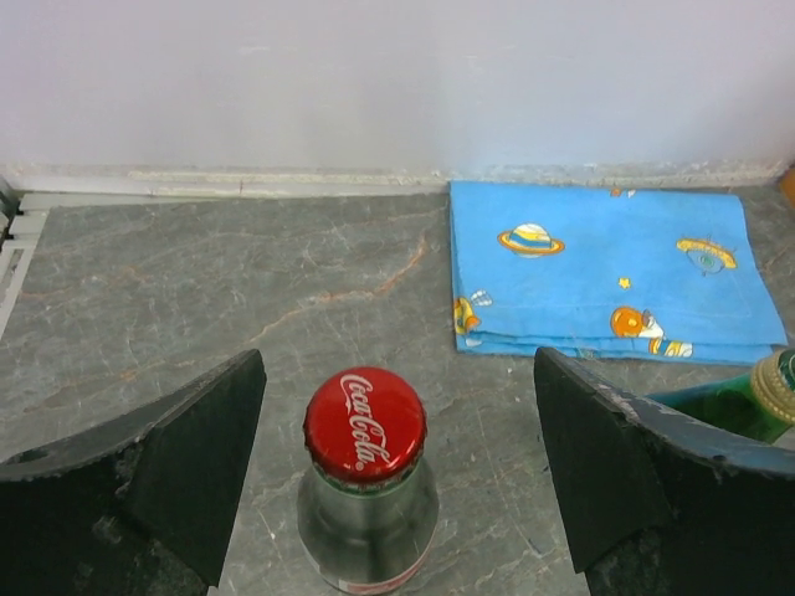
Does a 0.062 metres opening suffice to grasp the red cap at (x=365, y=415) across its width?
yes
which is nearer, the red cap at (x=365, y=415) or the bottle at (x=357, y=527)
Use a full sentence.
Out of the red cap at (x=365, y=415) and the bottle at (x=357, y=527), closest to the camera is the red cap.
How far is the red cap at (x=365, y=415) from the bottle at (x=357, y=527), in meters? Round it. Use a full sentence.
A string stretched from the red cap at (x=365, y=415) to the bottle at (x=357, y=527) would measure 0.05 metres.
